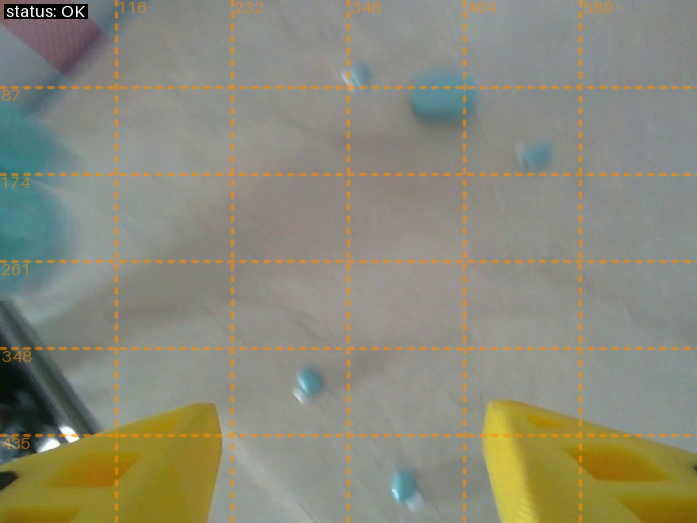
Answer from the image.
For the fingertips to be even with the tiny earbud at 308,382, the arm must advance 8.1 inches.
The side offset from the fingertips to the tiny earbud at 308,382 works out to 1.2 inches to the left.
